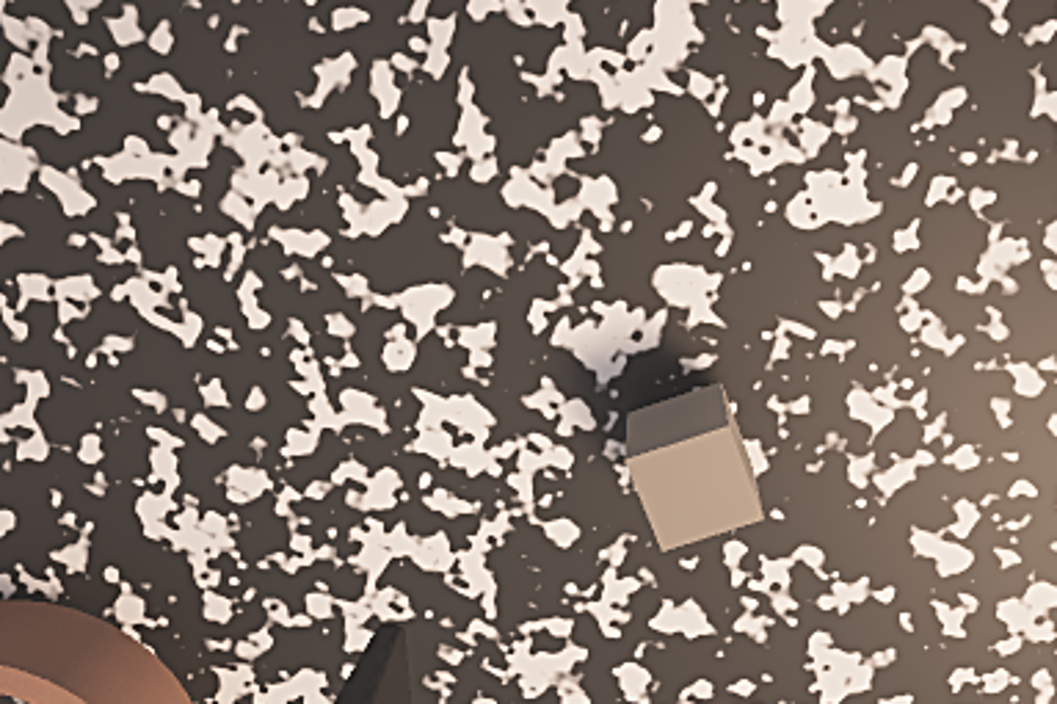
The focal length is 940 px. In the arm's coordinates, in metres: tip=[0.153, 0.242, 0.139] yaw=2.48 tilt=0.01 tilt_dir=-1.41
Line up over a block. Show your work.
Block: pixel (691, 467)
Spot straight below the gripper: (717, 354)
Gap right in the picture ≈ -0.008 m
Gap up in the picture ≈ -0.018 m
Picture right, in the arm's axes = (cos(yaw), sin(yaw)) = (cos(2.48), sin(2.48)) = (-0.789, 0.614)
Picture up, in the arm's axes = (-sin(yaw), cos(yaw)) = (-0.614, -0.789)
Move = gap right × picture right + gap up × picture up = -0.008 × (-0.789, 0.614) + (-0.018) × (-0.614, -0.789) = (0.017, 0.009) m
Target = tip + move = (0.153, 0.242) + (0.017, 0.009) = (0.170, 0.251) m
Distance to move = √(0.017² + 0.009²) = 0.019 m
Lined up before the move (within 0.02 m)? 0.019 < 0.02, so yes
